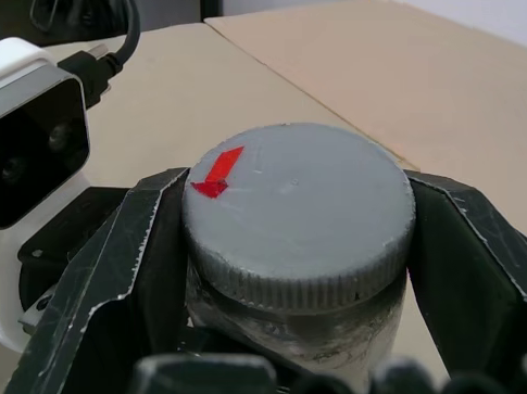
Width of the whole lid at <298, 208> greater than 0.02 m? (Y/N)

Y

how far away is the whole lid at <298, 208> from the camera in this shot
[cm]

8.3 cm

